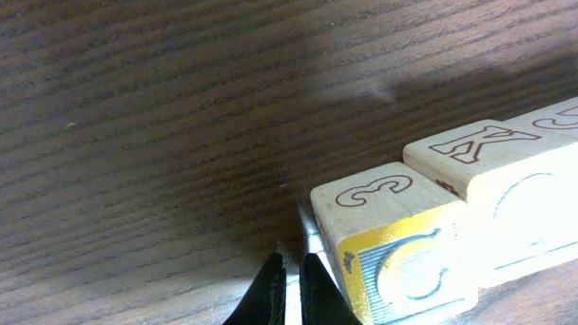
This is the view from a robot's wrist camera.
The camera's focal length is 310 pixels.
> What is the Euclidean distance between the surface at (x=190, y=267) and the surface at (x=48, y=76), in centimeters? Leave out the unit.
6.3
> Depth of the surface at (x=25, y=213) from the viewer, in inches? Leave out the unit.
3.3
